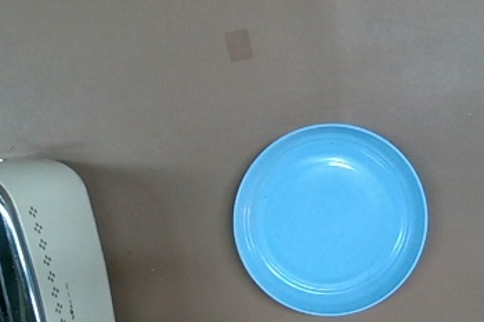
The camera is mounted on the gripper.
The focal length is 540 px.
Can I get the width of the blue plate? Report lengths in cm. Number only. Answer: 19.7
